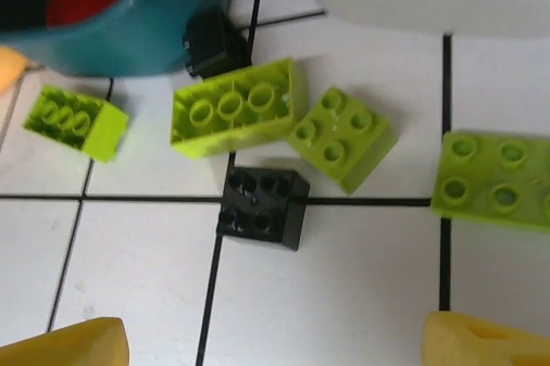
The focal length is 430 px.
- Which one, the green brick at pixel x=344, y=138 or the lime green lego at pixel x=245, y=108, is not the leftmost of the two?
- The green brick
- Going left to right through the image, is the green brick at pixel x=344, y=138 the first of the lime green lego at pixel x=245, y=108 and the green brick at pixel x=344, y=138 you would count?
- No
